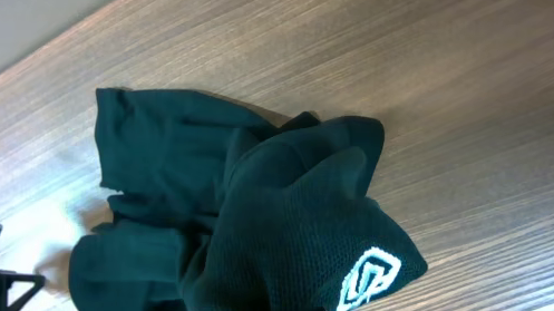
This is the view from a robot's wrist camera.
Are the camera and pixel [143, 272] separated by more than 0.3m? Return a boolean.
true
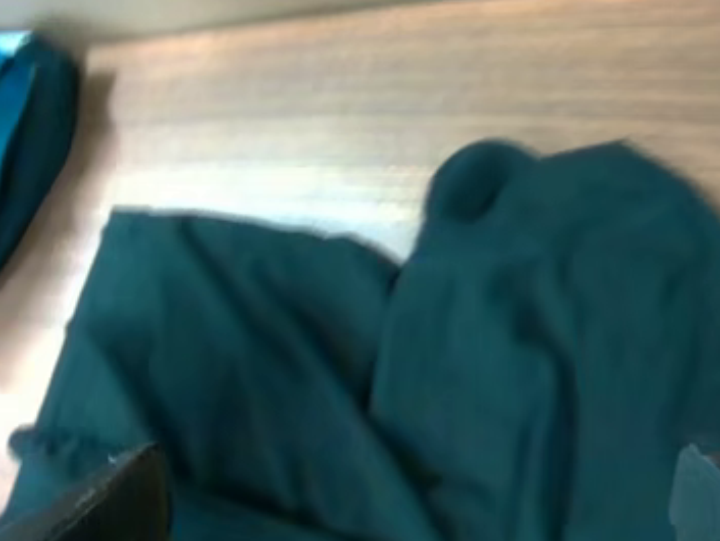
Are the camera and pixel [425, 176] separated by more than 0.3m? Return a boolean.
true
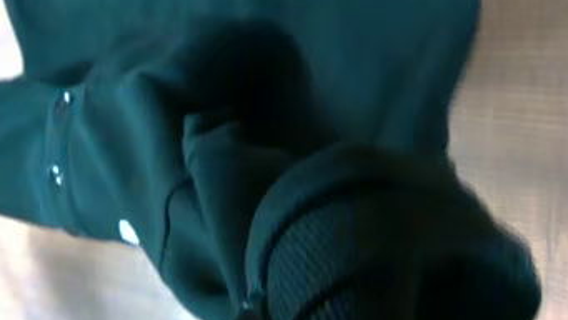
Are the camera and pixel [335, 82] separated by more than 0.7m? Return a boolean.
false
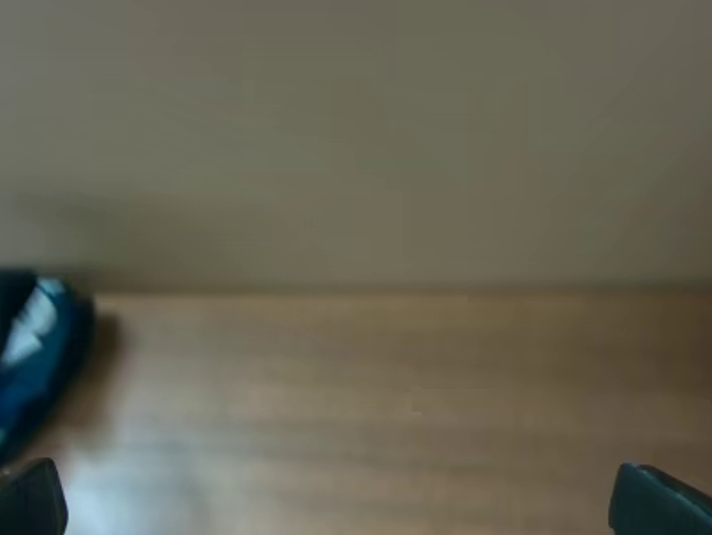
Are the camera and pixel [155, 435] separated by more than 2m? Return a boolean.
false
